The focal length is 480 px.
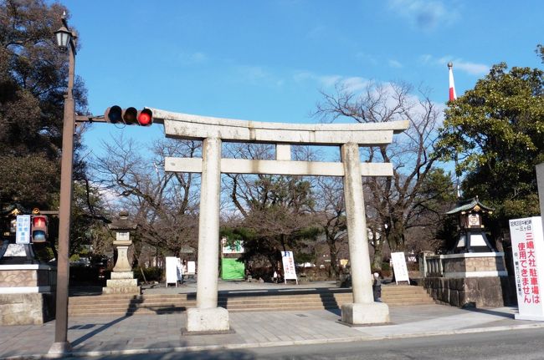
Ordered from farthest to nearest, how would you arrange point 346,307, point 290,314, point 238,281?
point 238,281, point 290,314, point 346,307

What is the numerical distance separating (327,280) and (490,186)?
17.8 m

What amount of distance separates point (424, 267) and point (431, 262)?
0.78 metres

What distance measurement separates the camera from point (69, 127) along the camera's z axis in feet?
35.8

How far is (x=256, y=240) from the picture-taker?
3734cm

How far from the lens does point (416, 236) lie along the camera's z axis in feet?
175

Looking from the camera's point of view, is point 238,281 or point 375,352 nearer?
point 375,352

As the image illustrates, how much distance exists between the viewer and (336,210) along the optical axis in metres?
32.0

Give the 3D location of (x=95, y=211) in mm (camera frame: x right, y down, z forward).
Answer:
(-13420, 2423, 36750)

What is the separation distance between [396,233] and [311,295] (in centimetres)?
1047

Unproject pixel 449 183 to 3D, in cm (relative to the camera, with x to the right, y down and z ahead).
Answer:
(1198, 23, 3266)

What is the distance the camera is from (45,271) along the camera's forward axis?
1752cm

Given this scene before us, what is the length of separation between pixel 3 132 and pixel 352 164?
41.6ft

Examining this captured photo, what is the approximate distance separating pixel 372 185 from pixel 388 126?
1399 cm

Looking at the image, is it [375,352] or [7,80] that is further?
[7,80]

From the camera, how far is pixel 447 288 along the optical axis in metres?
20.2

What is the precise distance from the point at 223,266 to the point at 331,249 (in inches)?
477

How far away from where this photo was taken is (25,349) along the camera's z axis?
1093 cm

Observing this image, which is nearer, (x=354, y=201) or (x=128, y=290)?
(x=354, y=201)

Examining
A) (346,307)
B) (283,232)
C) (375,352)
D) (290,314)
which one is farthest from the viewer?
(283,232)

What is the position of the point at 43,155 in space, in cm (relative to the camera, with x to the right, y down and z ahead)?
(-905, -96, 1908)

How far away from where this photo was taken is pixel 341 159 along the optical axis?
1497 cm

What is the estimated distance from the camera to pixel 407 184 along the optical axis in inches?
1122
